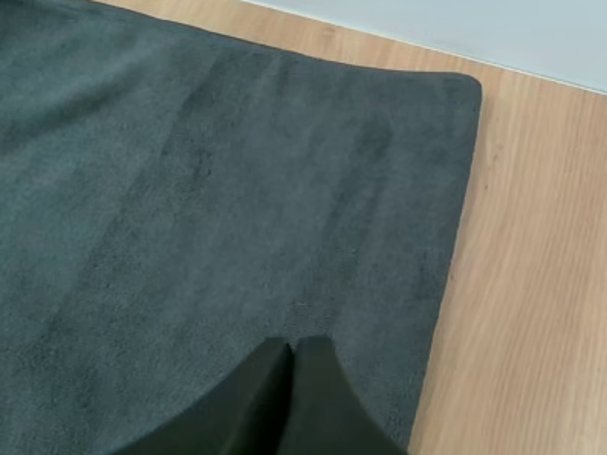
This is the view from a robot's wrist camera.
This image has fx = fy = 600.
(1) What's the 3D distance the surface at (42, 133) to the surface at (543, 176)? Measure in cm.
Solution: 33.7 centimeters
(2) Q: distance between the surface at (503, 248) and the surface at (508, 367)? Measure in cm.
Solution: 7.2 centimeters
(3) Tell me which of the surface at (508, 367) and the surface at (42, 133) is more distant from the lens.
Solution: the surface at (42, 133)
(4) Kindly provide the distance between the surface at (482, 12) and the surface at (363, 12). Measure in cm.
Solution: 8.7 centimeters
